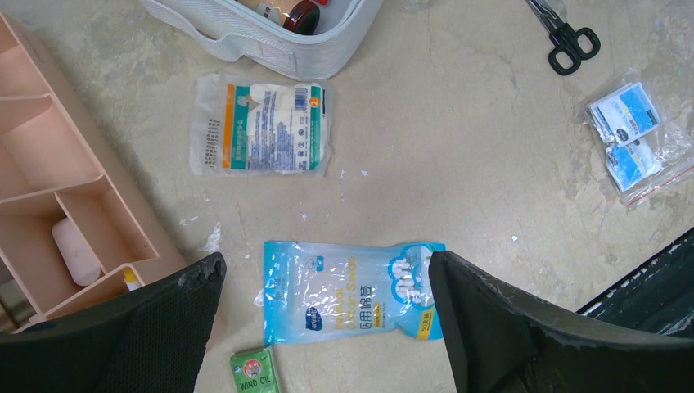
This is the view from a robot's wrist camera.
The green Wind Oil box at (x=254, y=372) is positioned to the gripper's left.
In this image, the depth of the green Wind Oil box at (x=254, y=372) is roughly 30 centimeters.
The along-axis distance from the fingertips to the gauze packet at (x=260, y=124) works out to 19 centimeters.
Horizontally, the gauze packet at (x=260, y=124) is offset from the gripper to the left.
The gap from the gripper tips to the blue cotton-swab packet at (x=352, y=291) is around 18 centimeters.
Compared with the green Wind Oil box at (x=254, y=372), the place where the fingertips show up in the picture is higher.
